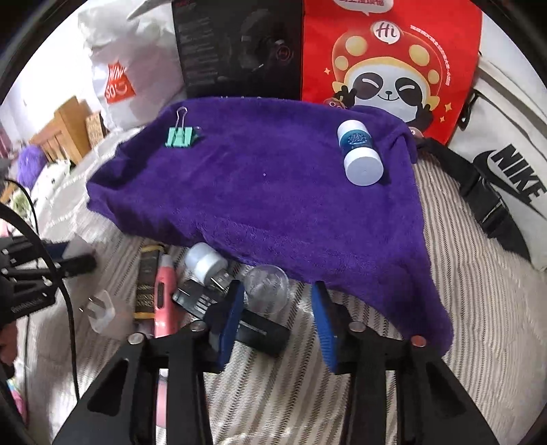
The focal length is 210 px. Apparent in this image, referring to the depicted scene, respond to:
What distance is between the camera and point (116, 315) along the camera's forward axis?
10.1 cm

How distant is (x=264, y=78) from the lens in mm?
249

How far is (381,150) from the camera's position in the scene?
20.2 centimetres

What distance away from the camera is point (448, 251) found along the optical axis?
5.80 inches

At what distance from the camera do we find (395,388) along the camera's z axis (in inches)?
3.66

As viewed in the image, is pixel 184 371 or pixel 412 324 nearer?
pixel 184 371

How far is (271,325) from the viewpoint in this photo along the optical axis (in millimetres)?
116

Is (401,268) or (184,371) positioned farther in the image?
(401,268)

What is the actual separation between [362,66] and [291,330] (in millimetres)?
285

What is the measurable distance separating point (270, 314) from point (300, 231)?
0.214 ft

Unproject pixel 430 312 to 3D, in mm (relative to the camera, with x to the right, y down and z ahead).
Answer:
(90, 47, 93)

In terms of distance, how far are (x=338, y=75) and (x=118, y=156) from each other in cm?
29.4

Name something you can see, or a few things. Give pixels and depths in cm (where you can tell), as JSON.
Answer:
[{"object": "red panda bag", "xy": [390, 58]}, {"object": "adapter", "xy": [99, 310]}, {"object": "clear round bulb", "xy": [268, 287]}, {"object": "black box", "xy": [261, 331], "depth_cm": 11.3}, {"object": "clip", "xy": [181, 134], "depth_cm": 22.9}, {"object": "towel", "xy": [273, 212], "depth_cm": 16.9}]

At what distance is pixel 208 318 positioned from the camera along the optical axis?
8.2 centimetres

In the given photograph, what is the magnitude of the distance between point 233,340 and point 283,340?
3.9 cm

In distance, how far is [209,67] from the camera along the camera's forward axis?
246mm

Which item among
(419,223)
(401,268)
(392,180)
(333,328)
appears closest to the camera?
(333,328)

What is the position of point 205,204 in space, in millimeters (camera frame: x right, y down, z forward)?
(-64, -25, 177)
